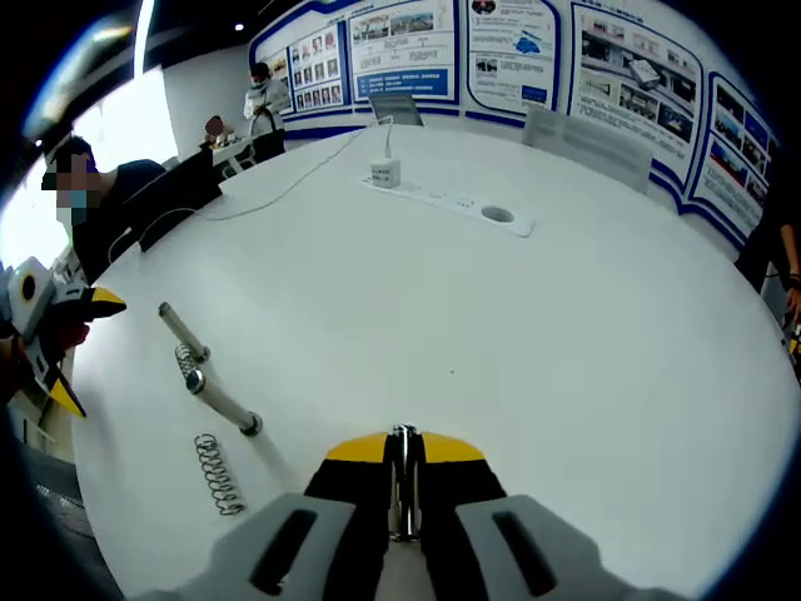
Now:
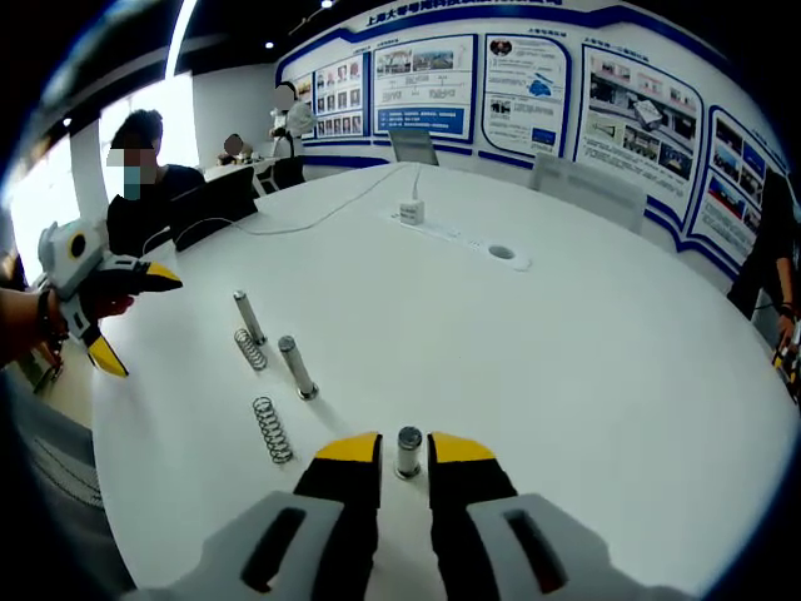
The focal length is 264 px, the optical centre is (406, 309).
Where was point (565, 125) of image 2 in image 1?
[556, 83]
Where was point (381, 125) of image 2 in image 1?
[361, 92]
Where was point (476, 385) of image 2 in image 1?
[468, 408]
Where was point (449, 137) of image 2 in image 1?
[434, 98]
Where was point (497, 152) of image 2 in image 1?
[486, 111]
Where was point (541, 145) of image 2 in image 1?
[532, 103]
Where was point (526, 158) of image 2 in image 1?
[517, 116]
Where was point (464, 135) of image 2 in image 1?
[450, 96]
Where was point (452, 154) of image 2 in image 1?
[438, 116]
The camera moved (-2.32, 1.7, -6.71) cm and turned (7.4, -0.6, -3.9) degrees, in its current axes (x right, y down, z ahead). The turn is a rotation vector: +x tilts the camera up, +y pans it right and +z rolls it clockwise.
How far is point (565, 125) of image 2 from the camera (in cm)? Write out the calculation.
Match in image 1: (556, 83)
Lens distortion: too large to triangulate
Depth ~ 126.4 cm
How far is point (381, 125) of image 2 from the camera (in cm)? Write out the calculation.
Match in image 1: (361, 92)
Lens distortion: too large to triangulate
Depth ~ 230.6 cm
